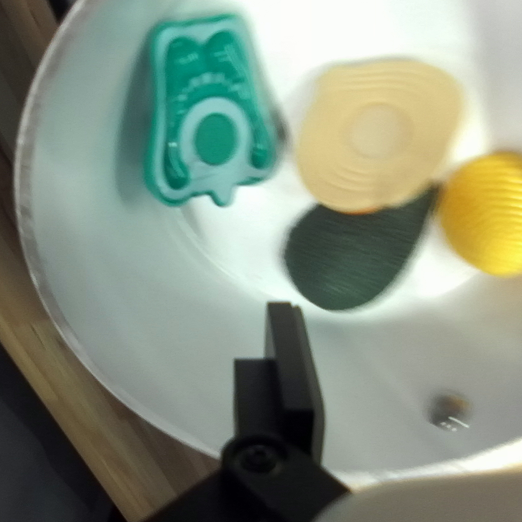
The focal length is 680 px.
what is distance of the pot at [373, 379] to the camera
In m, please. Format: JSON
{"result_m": 0.264}
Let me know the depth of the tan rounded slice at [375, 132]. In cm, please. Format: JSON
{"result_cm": 23.6}
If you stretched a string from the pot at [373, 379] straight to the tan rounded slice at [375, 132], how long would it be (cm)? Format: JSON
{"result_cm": 9.3}
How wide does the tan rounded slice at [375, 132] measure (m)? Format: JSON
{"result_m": 0.051}
